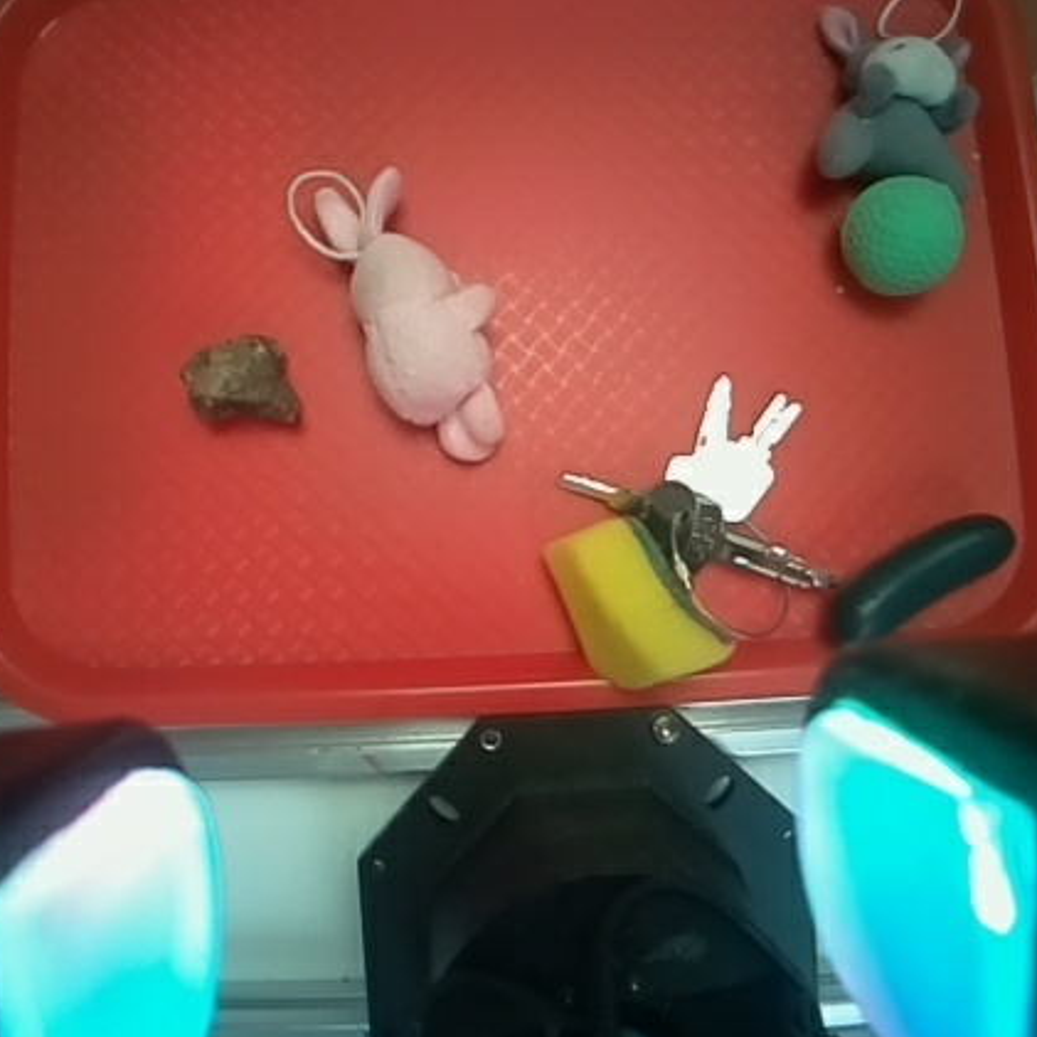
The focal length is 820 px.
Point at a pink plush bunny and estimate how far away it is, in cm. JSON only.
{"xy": [415, 323], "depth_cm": 28.0}
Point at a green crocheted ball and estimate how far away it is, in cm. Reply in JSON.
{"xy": [902, 237], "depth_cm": 27.7}
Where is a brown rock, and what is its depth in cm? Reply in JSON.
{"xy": [240, 380], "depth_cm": 28.8}
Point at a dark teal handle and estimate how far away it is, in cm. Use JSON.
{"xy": [919, 575], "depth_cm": 28.4}
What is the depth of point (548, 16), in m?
0.320
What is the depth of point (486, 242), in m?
0.311
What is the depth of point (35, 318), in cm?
30.5
